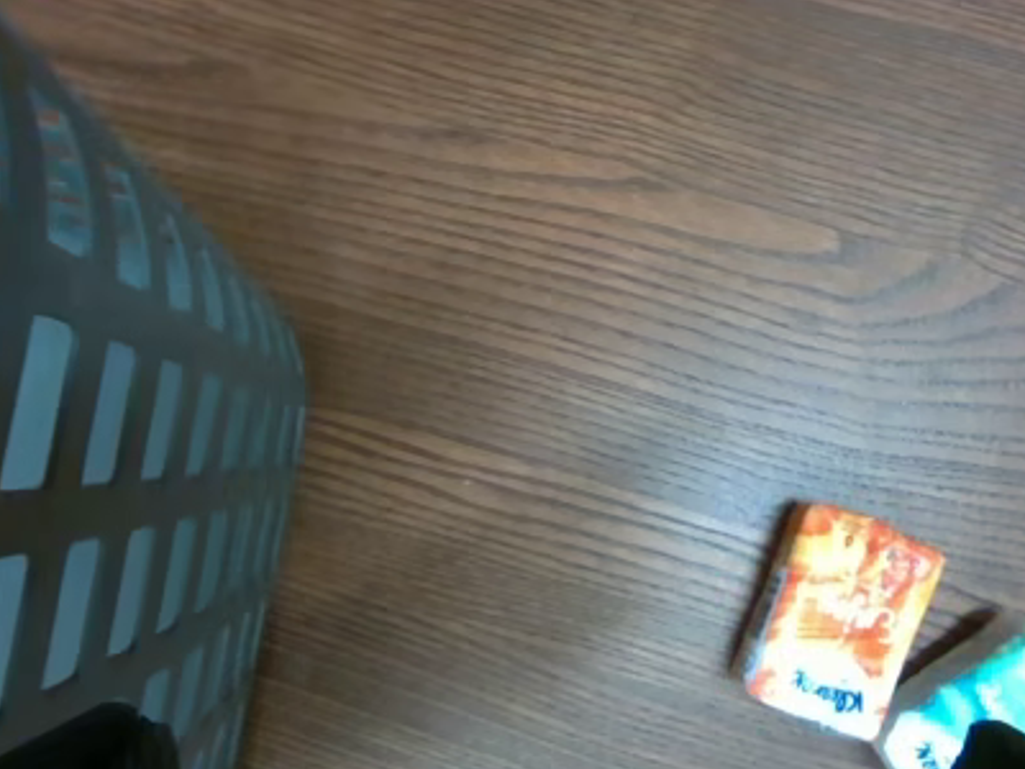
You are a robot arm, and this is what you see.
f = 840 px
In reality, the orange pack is 0.054 m wide.
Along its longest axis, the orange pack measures 0.077 m.
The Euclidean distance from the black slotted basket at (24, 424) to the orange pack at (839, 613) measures 0.265 m.
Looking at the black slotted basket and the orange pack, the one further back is the orange pack.
